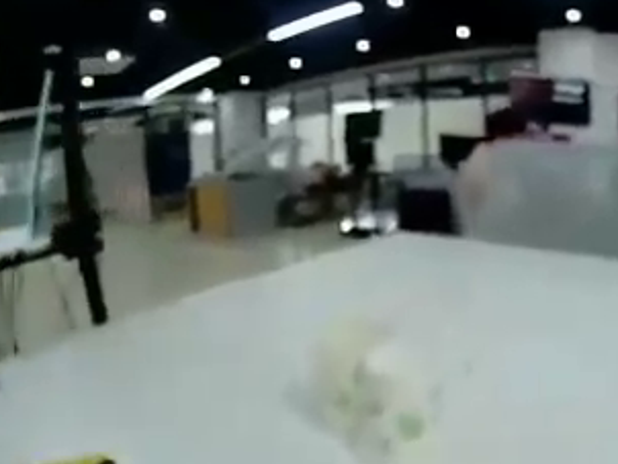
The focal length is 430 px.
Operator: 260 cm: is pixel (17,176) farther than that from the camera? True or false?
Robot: true
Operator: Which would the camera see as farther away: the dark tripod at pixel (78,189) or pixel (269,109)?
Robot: Pixel (269,109) is farther.
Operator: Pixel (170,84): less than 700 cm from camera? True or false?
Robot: true
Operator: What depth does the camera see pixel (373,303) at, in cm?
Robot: About 64.5 cm.
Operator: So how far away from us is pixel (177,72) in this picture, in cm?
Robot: Close to 566.9 cm.
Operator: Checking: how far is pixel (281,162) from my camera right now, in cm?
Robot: About 594.3 cm.
